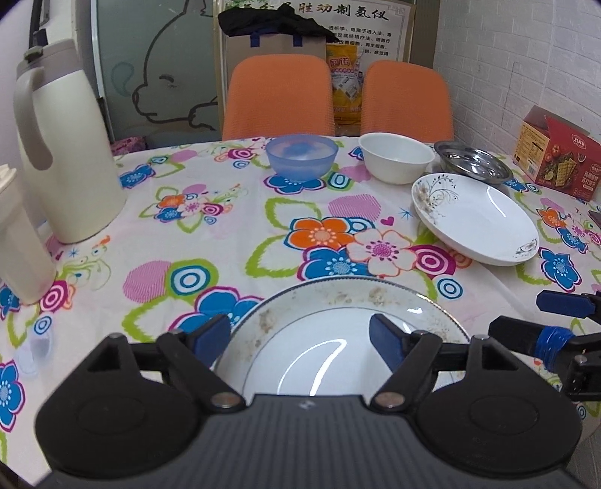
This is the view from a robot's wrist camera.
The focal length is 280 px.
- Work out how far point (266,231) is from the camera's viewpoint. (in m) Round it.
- 0.30 m
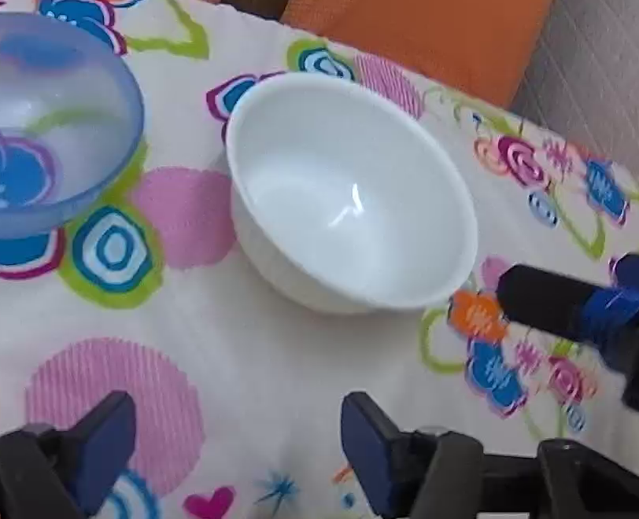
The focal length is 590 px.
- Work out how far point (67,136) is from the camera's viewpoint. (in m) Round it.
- 0.24 m
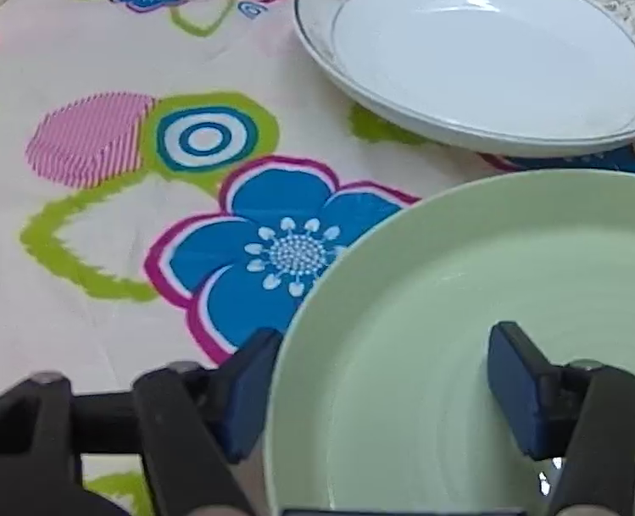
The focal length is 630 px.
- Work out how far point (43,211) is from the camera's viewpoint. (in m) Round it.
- 0.21 m
